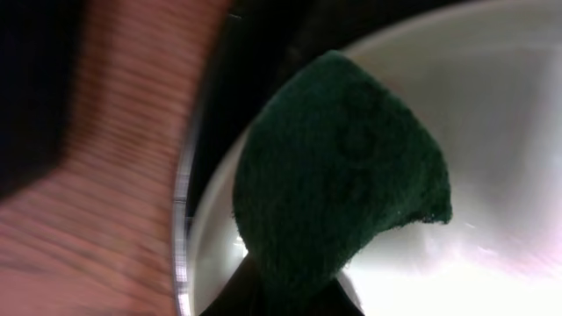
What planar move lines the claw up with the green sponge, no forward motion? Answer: 1.5 centimetres to the right / 3.8 centimetres up
